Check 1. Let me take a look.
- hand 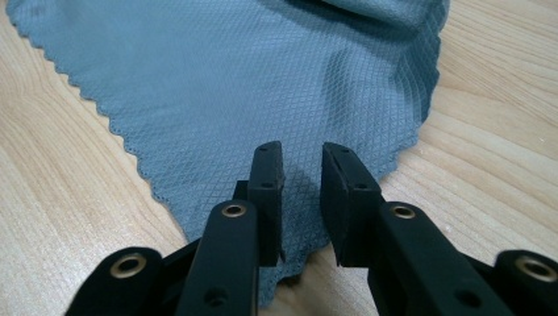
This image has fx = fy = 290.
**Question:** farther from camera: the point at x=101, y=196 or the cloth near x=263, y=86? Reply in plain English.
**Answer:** The cloth near x=263, y=86 is further away.

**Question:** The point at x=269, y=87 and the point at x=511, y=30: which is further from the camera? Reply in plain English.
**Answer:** The farther one is the point at x=511, y=30.

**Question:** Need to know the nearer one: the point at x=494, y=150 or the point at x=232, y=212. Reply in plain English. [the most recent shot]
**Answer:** The point at x=232, y=212, by the look of it.

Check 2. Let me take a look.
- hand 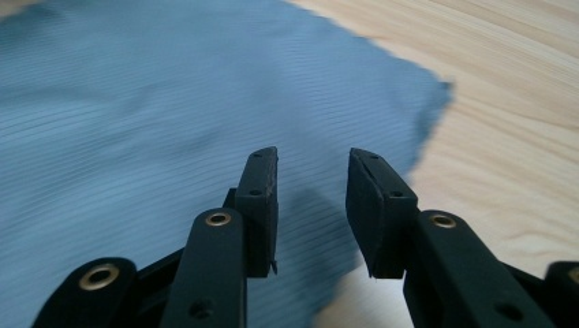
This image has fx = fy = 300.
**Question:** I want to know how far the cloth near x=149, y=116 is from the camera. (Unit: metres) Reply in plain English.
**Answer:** Close to 0.145 meters.

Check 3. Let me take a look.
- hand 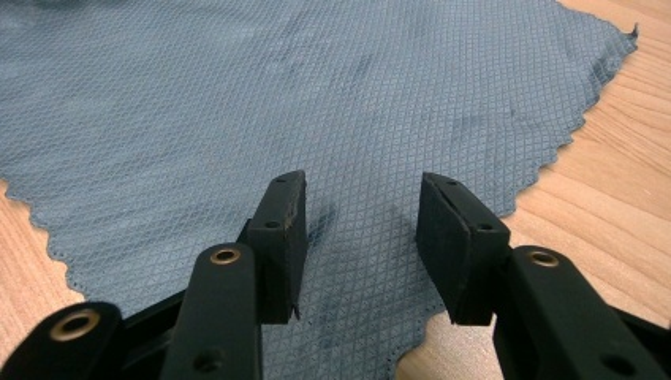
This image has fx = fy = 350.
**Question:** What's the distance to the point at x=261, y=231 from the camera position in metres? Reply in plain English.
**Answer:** Roughly 0.070 meters.

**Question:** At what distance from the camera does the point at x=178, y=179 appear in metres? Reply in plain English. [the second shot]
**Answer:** Looks like 0.128 meters.

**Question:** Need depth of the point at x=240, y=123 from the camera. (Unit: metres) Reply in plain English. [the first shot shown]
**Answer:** Estimated at 0.117 meters.

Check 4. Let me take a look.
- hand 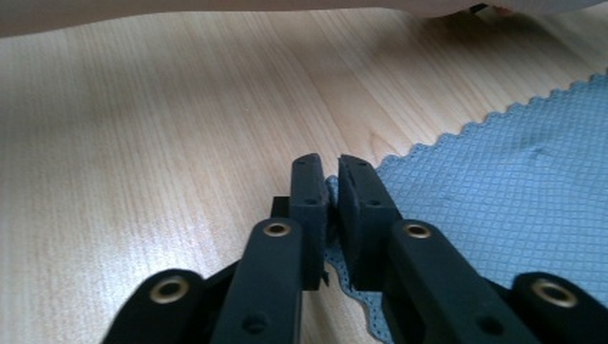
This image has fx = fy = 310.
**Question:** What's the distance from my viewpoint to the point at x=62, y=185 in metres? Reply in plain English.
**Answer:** I'd estimate 0.111 meters.

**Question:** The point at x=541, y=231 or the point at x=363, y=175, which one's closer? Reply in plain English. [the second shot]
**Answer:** The point at x=363, y=175 is the nearer one.

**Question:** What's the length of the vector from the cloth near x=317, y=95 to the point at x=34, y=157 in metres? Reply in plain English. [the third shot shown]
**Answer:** Just about 0.108 meters.

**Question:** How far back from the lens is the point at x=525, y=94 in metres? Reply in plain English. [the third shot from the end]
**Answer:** It's about 0.160 meters away.

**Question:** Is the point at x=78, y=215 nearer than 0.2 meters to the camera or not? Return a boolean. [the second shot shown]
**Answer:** True

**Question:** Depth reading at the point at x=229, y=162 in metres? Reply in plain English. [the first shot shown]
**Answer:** That's 0.105 meters.

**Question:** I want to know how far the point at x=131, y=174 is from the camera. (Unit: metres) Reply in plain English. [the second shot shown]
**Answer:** I'd estimate 0.128 meters.

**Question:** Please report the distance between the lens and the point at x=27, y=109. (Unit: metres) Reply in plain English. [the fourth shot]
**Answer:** Maybe 0.125 meters.

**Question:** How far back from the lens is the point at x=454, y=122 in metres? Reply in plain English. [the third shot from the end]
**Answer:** 0.149 meters from the camera.

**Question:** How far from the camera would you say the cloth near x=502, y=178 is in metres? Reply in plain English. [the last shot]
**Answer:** About 0.123 meters from the camera.

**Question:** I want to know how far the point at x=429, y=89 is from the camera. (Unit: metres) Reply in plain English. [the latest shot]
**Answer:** 0.144 meters.

